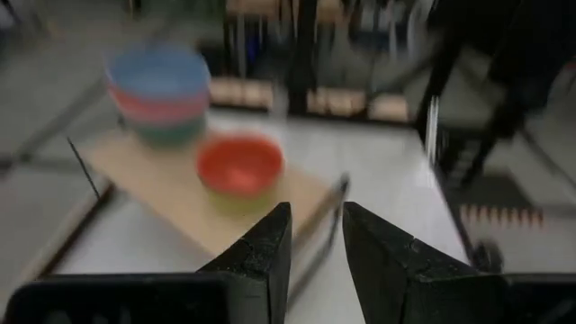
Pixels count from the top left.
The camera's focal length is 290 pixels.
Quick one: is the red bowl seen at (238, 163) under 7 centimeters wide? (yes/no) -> No
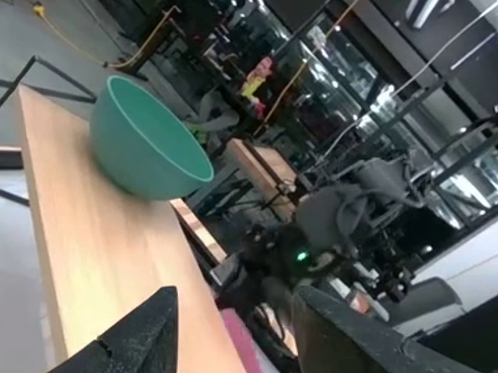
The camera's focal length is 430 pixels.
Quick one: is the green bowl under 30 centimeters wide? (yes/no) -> Yes
